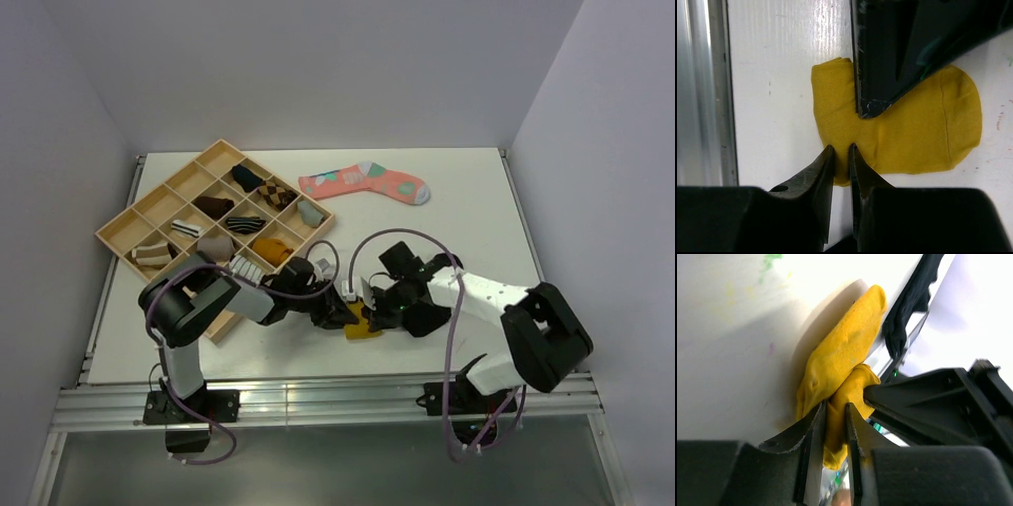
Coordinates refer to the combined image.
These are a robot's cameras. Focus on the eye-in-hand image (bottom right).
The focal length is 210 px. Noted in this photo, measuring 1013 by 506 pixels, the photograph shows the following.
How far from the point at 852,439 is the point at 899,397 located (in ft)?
0.30

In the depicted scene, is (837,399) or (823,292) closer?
(823,292)

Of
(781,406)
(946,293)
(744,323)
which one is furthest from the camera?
(946,293)

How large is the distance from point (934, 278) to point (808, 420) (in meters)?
0.25

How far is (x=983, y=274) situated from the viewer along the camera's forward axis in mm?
469

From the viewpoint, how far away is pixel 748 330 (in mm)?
63

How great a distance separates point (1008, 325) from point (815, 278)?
597 millimetres

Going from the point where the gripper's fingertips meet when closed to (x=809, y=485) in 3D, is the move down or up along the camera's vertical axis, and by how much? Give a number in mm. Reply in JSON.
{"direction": "down", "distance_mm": 20}

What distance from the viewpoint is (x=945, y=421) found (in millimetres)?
148

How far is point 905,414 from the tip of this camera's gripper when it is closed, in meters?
0.05

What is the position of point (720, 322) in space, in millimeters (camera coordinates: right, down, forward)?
(-33, -16, 54)

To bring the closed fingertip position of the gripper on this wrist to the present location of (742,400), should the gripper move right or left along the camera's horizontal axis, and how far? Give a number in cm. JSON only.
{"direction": "left", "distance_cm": 3.3}

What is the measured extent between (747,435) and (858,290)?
0.10 m

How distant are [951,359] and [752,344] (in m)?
0.67

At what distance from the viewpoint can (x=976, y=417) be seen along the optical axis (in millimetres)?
143

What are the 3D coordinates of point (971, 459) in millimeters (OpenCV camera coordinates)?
(20, 12, 32)

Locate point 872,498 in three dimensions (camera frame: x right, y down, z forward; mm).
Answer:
(4, 19, 33)

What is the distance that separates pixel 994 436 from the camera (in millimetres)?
130

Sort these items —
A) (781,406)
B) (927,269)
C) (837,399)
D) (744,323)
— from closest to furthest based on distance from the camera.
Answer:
(744,323) → (781,406) → (837,399) → (927,269)

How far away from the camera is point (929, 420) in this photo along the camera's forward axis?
0.14 metres

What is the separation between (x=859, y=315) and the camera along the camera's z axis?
113 millimetres

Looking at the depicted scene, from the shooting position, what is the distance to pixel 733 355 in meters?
0.06

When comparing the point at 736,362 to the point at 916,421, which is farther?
the point at 916,421

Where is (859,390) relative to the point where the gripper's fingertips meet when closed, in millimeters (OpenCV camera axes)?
(18, -11, 12)

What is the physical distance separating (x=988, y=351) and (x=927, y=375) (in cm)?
50.8

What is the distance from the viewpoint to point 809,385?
111 mm
